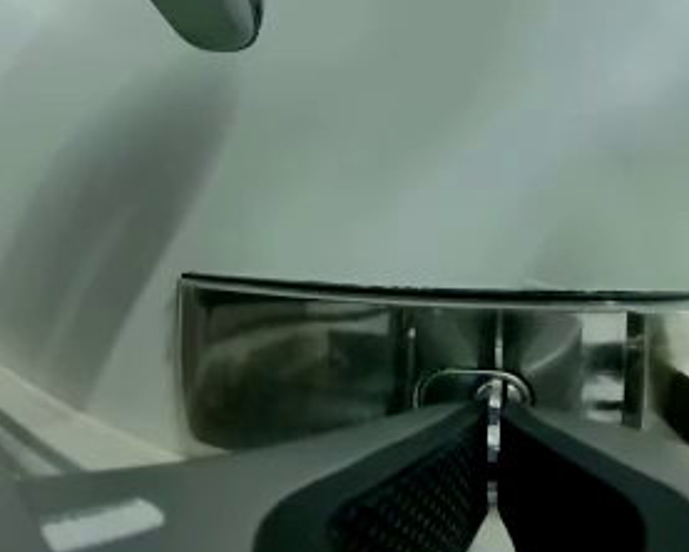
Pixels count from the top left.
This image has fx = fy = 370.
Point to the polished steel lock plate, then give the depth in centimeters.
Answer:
(294, 364), 14 centimeters
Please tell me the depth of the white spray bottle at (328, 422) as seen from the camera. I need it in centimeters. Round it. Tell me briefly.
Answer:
I don't see the white spray bottle anywhere in the frame.
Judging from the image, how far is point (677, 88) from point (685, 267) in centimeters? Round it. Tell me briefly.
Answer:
Best guess: 7 centimeters.
